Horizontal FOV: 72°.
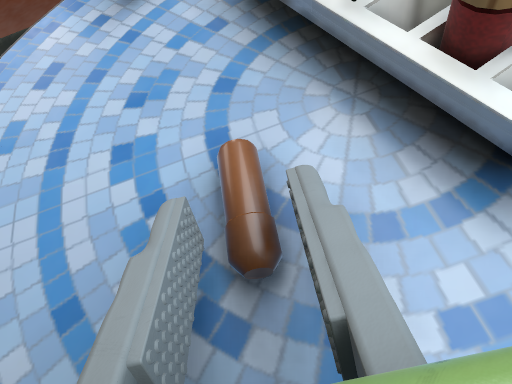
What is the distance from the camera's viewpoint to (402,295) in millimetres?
131

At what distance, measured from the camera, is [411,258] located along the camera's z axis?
137 millimetres

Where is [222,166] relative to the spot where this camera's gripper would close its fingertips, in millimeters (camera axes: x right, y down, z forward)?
(-9, -11, 11)

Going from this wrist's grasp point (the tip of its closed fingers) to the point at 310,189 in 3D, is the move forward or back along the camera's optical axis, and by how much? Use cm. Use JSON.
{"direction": "back", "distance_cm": 3.6}

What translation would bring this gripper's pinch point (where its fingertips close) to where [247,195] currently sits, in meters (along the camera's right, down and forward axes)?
(0.002, 0.001, -0.002)

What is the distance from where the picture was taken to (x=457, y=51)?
14.7 centimetres

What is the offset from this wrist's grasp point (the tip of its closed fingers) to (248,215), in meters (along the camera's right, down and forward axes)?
(0.003, 0.009, -0.008)

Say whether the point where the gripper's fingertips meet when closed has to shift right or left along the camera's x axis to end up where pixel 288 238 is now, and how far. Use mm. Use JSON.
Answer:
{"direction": "right", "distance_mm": 20}

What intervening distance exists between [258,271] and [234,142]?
6.0 centimetres

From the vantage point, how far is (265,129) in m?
0.19

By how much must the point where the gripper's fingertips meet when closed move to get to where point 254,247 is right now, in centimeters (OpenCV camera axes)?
(0.5, 2.1, -1.5)

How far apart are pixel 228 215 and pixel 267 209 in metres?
0.02

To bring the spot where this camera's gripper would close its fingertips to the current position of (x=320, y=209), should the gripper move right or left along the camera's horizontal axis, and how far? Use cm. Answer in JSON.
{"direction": "right", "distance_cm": 2.4}

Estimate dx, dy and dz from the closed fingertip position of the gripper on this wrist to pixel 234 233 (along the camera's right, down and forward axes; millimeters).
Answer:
(-3, 16, -9)

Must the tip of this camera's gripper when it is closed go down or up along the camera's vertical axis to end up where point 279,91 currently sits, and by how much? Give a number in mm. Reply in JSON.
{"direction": "up", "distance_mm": 57}

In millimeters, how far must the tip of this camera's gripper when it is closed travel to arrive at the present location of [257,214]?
13

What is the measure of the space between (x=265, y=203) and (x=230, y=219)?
0.02 meters

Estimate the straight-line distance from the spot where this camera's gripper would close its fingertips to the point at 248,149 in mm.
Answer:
23

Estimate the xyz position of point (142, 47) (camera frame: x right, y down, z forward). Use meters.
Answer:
(-0.080, -0.102, 0.247)

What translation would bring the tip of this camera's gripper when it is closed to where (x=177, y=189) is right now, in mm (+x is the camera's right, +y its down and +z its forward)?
(-34, -1, 32)
